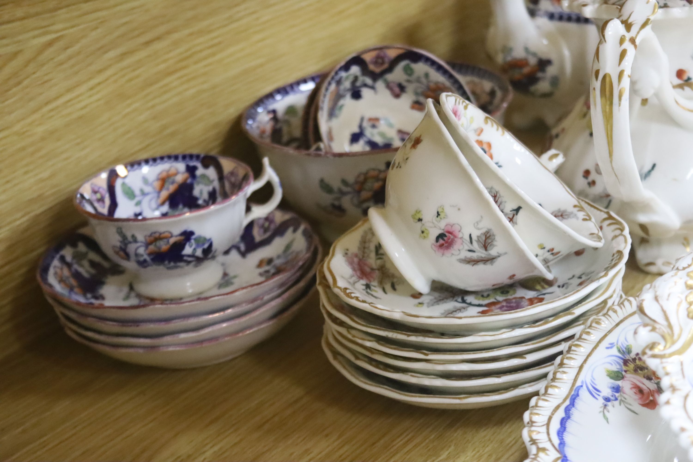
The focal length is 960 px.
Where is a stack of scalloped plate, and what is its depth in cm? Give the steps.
Pixel: (459, 321)
Endpoints: (323, 338), (619, 296)
Apparent size = sqrt((619 - 323)^2 + (338 - 296)^2) = 299 px
Real size ≈ 14.1 cm
Distance from the camera = focal length * real size / apparent size = 960 * 14.1 / 299 = 45.3 cm
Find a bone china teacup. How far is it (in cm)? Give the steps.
Pixel: (172, 217)
Endpoints: (95, 234), (281, 195)
Apparent size = sqrt((281 - 95)^2 + (234 - 195)^2) = 190 px
Real size ≈ 10.5 cm
Distance from the camera = focal length * real size / apparent size = 960 * 10.5 / 190 = 53.1 cm
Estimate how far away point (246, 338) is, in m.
0.503
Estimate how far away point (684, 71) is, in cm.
50.5
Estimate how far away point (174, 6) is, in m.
0.560
